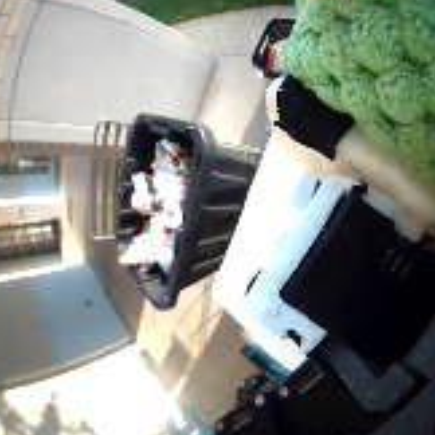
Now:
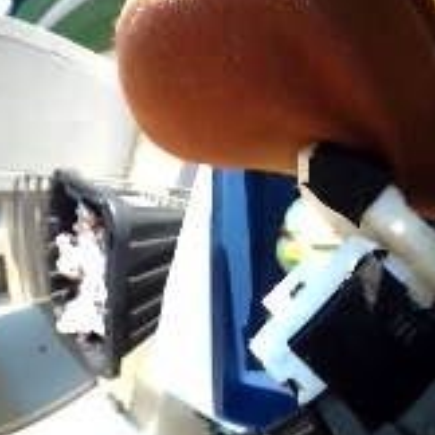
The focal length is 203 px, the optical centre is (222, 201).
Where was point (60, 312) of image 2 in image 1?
[124, 248]
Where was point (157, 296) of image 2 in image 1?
[226, 232]
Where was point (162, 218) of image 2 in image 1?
[243, 159]
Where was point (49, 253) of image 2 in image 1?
[123, 192]
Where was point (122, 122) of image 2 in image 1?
[188, 87]
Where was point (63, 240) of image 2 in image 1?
[139, 178]
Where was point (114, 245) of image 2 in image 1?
[198, 170]
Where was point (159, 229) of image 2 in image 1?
[234, 167]
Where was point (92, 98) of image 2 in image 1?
[161, 63]
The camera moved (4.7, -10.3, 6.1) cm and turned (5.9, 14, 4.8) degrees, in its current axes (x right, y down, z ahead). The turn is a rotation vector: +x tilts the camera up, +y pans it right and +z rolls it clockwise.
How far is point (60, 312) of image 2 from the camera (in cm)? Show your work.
Match in image 1: (124, 248)
Lens distortion: too large to triangulate
Estimated depth: about 53.4 cm
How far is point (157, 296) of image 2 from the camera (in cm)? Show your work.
Match in image 1: (226, 232)
Lens distortion: too large to triangulate
Estimated depth: about 54.6 cm
